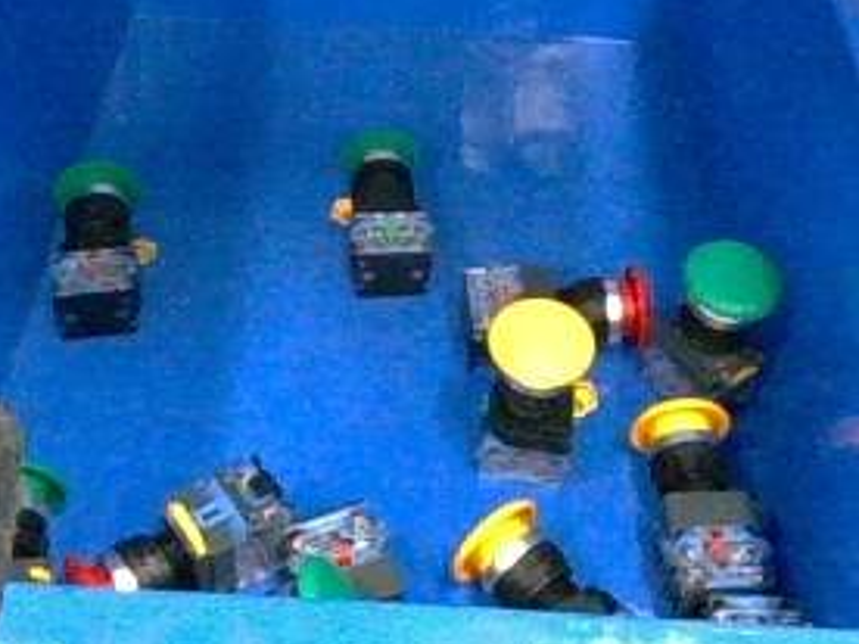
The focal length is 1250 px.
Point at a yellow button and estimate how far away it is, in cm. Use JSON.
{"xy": [539, 346], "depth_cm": 46.4}
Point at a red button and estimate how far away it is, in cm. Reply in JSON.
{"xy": [627, 309], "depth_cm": 55.1}
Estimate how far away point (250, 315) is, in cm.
56.9
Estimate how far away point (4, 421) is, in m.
0.102
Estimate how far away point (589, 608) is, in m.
0.434
